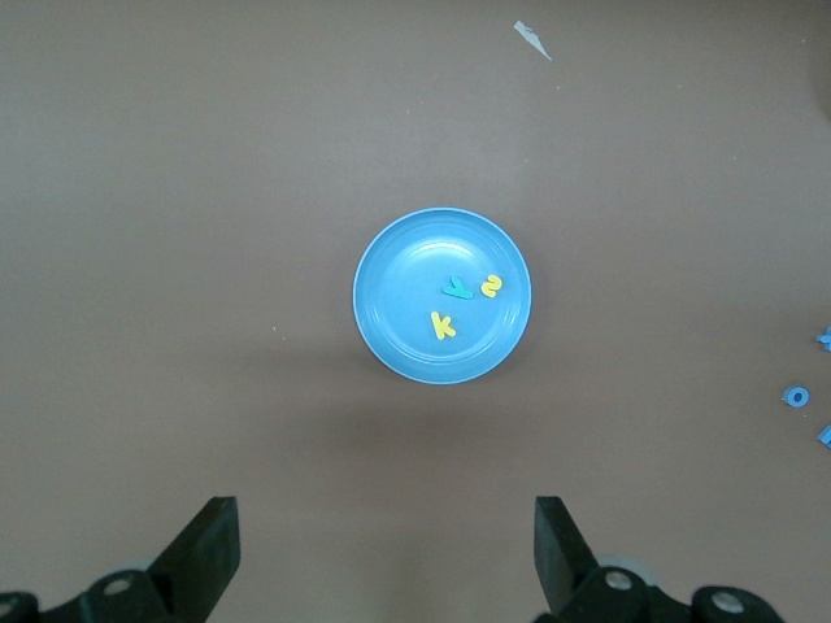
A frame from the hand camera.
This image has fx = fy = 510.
How far away along the pointing direction is the blue plate at [439, 265] from the gripper fingertips? Give it in cm. Format: JSON
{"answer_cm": 42}
Does the blue plate at [439, 265] lie on the left-hand or right-hand side of the gripper? Format: JSON
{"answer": "right"}
Vertically, in the tool's frame, how far is it from the tool tip's line to the blue plate at [439, 265]? Give it in cm. Format: JSON Use signs: + is down.
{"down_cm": -8}
